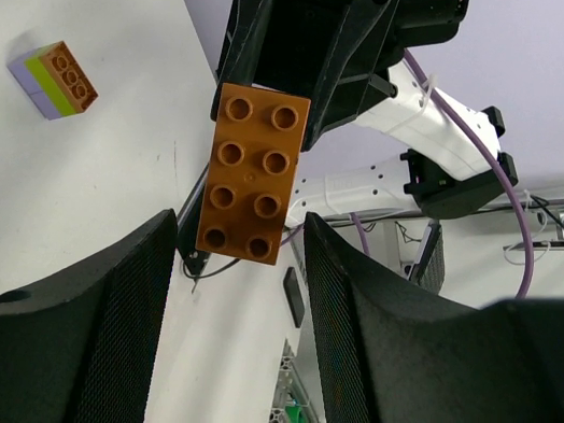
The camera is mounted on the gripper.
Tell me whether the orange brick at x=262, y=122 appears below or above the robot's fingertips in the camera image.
In the camera image, the orange brick at x=262, y=122 is above the robot's fingertips.
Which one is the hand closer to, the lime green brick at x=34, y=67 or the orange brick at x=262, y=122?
It would be the orange brick.
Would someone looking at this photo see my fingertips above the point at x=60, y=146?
No.
